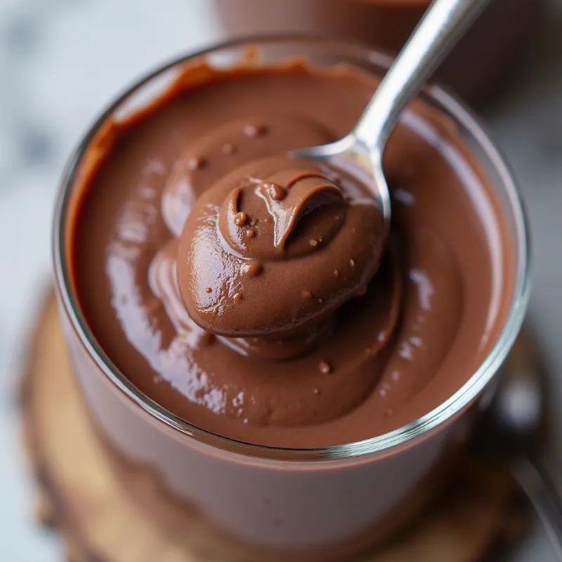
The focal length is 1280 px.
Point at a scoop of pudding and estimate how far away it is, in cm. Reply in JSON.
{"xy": [276, 249], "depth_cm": 20.0}
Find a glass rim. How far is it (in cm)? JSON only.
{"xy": [312, 452], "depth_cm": 19.6}
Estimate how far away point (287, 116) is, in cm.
23.8
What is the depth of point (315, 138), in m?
0.23
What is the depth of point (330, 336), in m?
0.21
